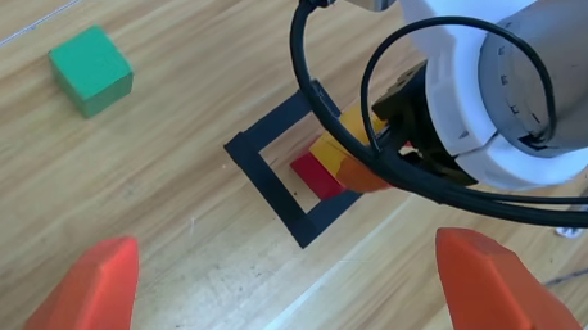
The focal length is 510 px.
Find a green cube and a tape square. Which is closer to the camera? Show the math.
Green cube: at (93, 68), depth ~ 33.6 cm
Tape square: at (261, 165), depth ~ 40.4 cm
Comparison: 33.6 < 40.4
Closer: green cube
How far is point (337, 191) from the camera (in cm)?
38.9
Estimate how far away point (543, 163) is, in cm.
22.3
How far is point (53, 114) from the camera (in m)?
0.365
